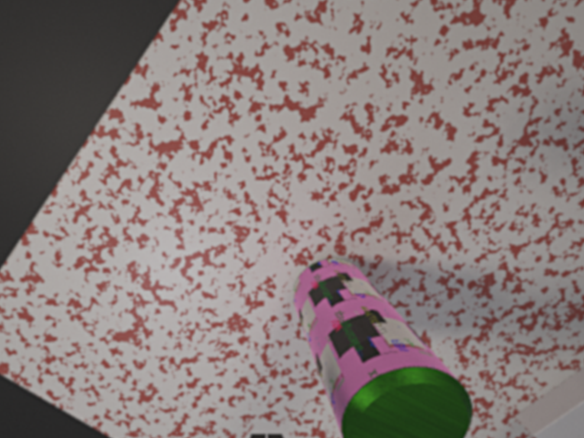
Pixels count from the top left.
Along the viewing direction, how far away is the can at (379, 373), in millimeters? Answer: 147 millimeters
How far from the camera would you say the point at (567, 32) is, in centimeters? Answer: 26.2 centimeters
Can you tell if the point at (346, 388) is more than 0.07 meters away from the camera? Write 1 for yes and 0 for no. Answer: 1
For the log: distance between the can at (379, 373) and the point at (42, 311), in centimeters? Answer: 23.7 centimeters
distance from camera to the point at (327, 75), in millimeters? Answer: 244 millimeters
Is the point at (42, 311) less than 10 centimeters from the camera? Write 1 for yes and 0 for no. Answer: 0
